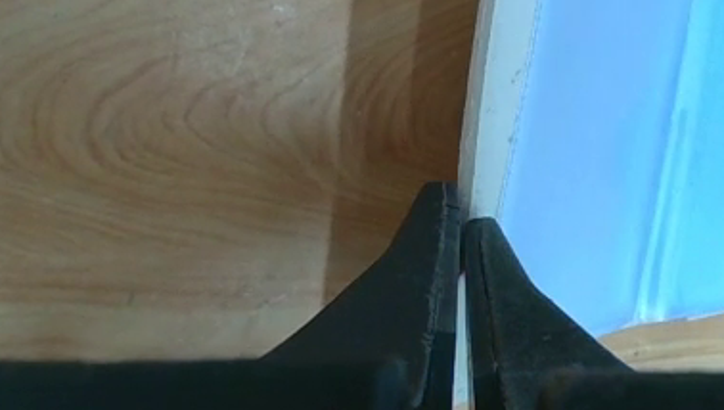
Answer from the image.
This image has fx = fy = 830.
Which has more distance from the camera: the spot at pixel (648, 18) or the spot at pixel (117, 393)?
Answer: spot at pixel (648, 18)
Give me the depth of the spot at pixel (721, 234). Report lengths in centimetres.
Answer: 20.3
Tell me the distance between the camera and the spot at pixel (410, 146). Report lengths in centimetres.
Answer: 17.1
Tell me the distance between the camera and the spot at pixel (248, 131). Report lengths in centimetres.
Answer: 15.4
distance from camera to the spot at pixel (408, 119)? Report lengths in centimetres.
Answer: 16.8
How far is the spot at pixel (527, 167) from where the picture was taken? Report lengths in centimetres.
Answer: 15.9
